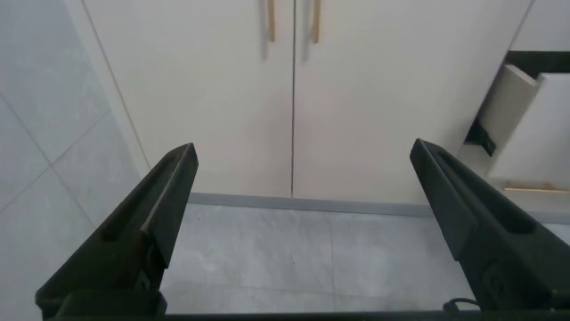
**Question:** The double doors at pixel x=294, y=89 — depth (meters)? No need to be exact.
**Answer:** around 0.65 meters

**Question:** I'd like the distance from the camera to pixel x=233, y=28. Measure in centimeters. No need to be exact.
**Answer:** around 57 centimeters

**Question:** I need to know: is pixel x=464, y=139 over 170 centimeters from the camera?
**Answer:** no

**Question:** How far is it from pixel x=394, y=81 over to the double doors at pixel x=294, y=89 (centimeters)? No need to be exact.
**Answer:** around 22 centimeters

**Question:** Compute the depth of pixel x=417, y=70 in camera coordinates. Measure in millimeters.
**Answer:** around 601 millimeters

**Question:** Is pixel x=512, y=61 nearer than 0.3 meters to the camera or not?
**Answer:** no

